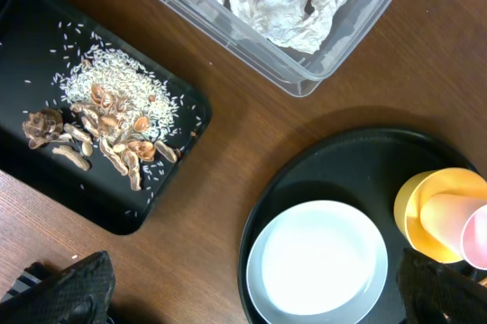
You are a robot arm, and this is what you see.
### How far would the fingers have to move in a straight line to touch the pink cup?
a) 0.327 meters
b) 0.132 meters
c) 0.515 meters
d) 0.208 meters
a

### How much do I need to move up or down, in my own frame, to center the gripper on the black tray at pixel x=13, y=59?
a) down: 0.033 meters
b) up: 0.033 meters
b

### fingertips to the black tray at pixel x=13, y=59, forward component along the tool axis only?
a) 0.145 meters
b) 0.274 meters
b

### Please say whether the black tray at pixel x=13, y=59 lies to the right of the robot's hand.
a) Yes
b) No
b

